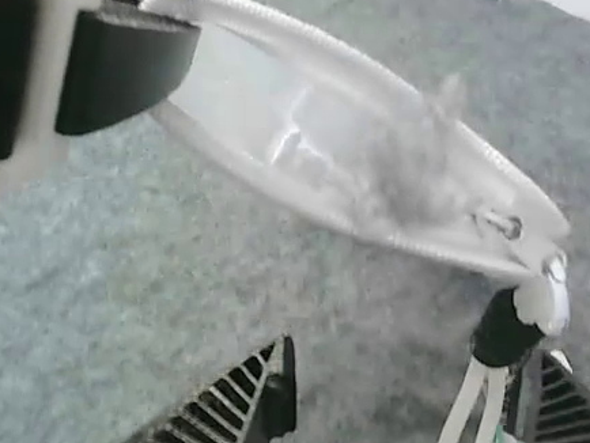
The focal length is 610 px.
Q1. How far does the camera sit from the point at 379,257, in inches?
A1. 13.7 inches.

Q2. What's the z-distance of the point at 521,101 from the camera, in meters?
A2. 0.434 meters.

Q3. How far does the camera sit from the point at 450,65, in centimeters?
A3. 46.7 centimeters.

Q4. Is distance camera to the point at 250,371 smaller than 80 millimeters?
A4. No.

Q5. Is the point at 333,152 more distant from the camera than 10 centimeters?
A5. Yes.

